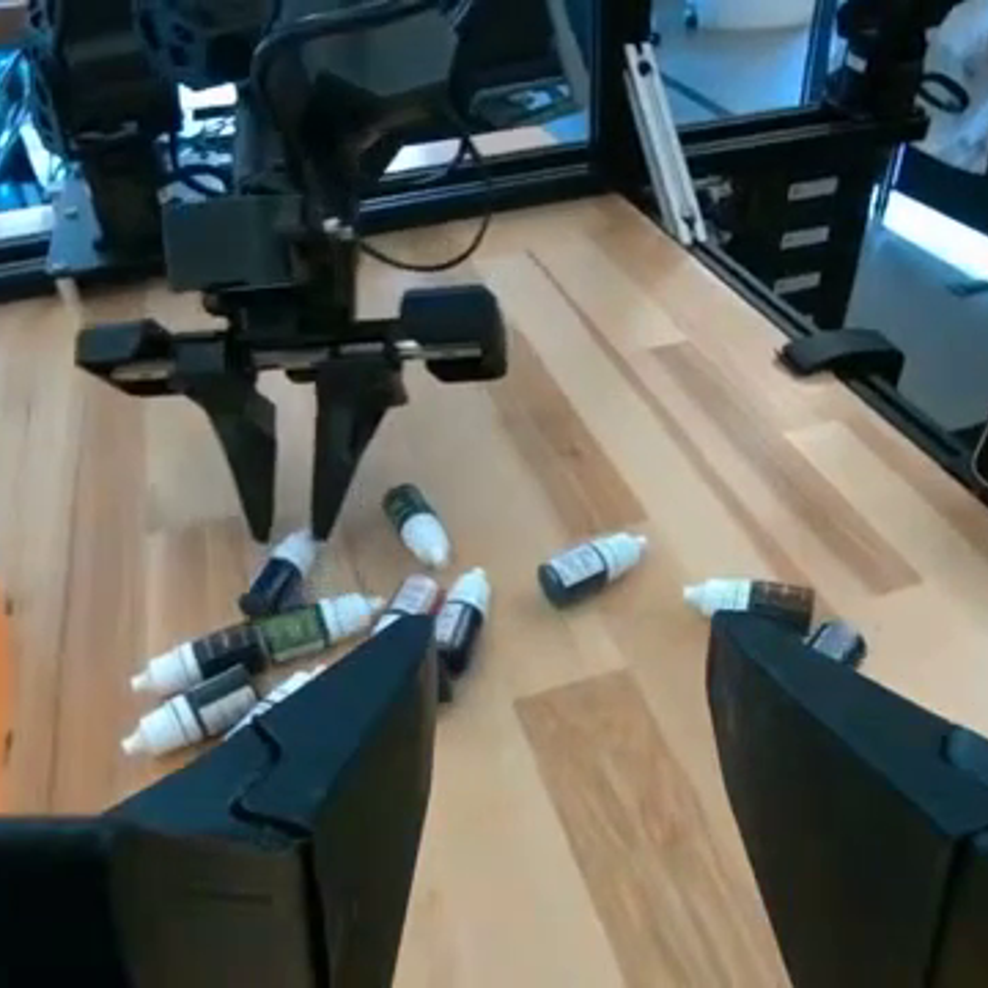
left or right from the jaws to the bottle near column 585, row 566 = Right
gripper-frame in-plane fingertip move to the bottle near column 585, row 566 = Right 24 mm / down 90 mm
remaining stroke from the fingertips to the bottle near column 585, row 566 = 230 mm
